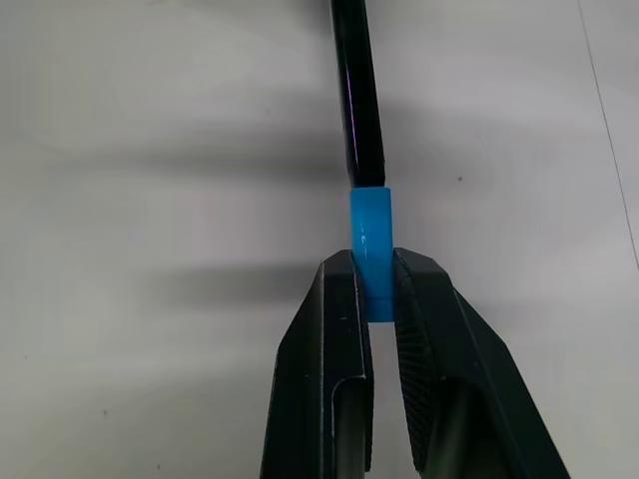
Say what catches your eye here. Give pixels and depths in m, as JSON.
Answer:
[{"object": "small bright blue cap", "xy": [370, 240], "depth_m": 0.093}]

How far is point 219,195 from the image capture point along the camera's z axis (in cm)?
14.8

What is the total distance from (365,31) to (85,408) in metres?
0.136

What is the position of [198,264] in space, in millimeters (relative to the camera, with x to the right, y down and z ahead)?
(-41, 9, 139)

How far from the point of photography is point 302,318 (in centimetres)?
7.2

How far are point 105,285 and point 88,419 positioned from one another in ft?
0.134

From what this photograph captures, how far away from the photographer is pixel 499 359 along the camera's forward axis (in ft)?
0.210

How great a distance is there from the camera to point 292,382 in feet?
0.202

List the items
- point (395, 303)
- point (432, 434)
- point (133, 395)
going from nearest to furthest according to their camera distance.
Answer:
point (432, 434)
point (395, 303)
point (133, 395)

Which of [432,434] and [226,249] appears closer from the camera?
[432,434]

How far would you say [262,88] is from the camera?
161 millimetres

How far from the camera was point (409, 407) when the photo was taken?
0.075m

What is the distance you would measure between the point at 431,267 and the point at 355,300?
0.019 m

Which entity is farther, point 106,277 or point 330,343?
point 106,277

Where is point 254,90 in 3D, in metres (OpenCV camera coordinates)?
(-0.024, -0.061, 0.160)

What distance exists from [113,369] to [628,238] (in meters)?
0.261

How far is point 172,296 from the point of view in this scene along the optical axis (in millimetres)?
134

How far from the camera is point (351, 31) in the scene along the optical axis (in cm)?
10.1
